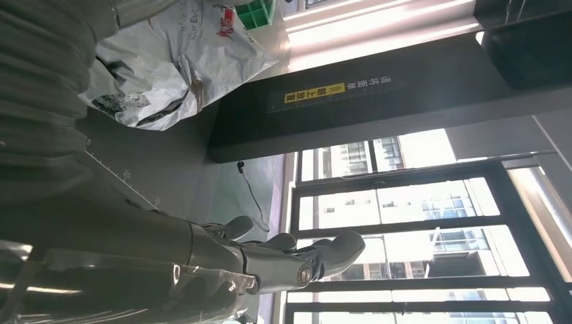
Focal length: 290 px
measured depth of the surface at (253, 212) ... 0.71 m
